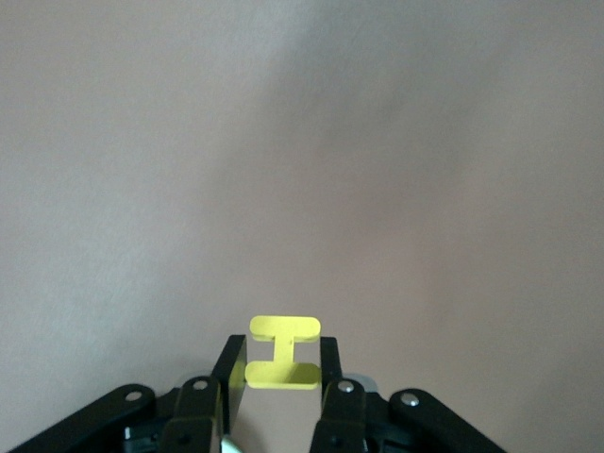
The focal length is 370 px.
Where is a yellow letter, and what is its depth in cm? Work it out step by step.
Position in the image: (284, 327)
Edges: (282, 316), (282, 389)
Apparent span = 389 − 316 = 73 px
Actual span ≈ 2.9 cm
Distance = focal length × actual span ÷ apparent span = 370 × 2.9 ÷ 73 = 14.7 cm
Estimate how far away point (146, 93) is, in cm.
27.3
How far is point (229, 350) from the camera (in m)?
0.145
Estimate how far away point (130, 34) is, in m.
0.261
